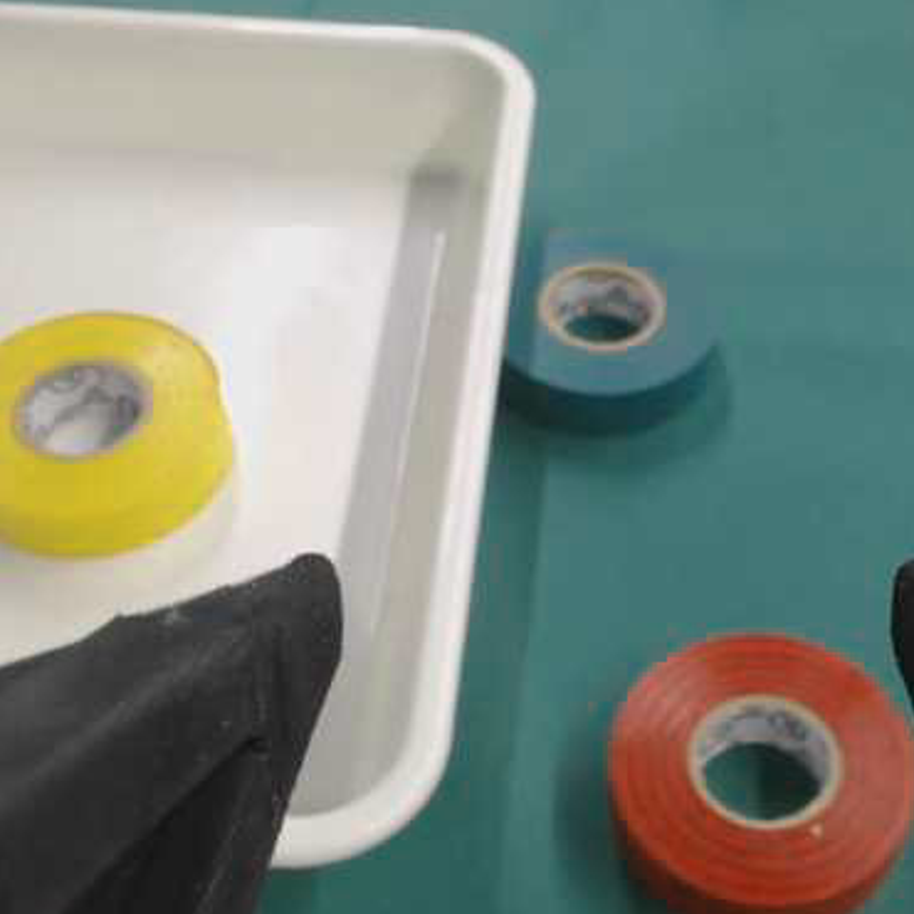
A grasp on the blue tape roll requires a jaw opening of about 5 centimeters.
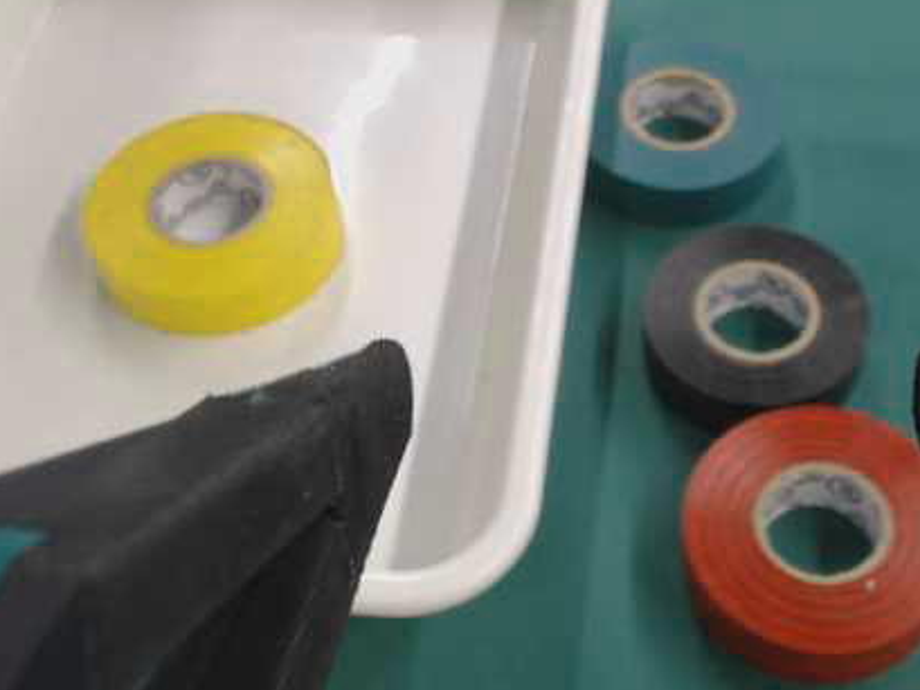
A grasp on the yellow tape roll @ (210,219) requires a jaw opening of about 7 centimeters.
